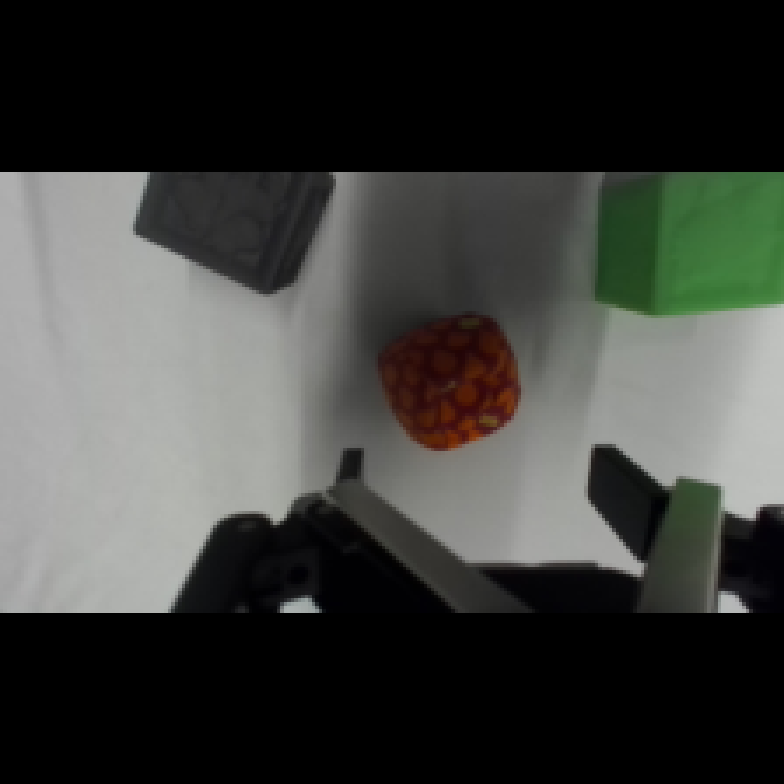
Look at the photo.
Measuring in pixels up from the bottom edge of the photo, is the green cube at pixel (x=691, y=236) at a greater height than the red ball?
Yes.

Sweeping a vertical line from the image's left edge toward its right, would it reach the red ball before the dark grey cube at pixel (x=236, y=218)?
No.

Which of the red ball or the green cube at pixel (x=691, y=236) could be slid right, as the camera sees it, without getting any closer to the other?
The green cube.

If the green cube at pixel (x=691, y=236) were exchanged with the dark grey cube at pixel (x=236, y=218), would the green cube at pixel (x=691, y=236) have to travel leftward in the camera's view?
Yes.

